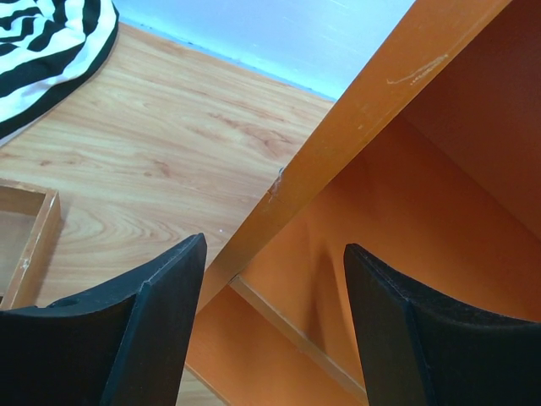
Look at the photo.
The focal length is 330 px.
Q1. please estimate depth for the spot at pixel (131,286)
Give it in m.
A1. roughly 0.088 m

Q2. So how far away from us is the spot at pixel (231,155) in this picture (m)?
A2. roughly 0.435 m

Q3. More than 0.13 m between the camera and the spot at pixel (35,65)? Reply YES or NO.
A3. YES

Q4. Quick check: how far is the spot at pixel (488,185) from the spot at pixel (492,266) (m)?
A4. roughly 0.063 m

